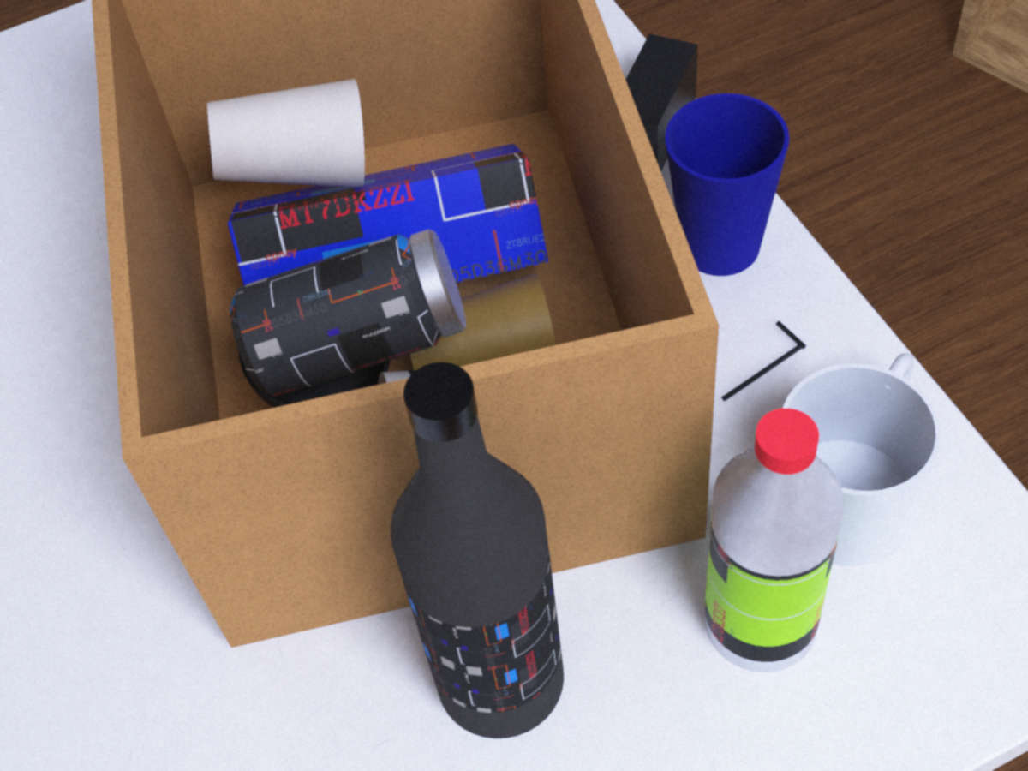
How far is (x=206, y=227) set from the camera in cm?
107.1

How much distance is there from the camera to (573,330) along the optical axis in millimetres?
990

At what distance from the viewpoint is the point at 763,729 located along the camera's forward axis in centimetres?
82.0

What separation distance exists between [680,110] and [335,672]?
42.7 centimetres

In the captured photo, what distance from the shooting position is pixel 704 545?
0.890 m

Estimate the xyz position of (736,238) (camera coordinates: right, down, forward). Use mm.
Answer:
(151, -99, 970)

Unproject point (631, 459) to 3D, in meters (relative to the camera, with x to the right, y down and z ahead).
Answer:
(0.066, 0.041, 0.799)

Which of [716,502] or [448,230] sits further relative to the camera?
[448,230]

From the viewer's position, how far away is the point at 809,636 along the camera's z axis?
0.821 meters

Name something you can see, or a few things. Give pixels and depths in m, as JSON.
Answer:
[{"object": "cup", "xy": [290, 136], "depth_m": 0.912}]

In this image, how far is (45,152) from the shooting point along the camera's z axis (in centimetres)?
113.4

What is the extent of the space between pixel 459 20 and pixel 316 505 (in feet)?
1.376

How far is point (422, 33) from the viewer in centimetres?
102.6

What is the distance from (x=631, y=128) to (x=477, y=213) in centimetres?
18.0

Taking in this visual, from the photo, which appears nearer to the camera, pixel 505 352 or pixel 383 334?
pixel 383 334

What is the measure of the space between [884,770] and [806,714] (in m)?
0.052

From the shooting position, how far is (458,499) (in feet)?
2.124

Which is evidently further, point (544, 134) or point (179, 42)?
point (544, 134)
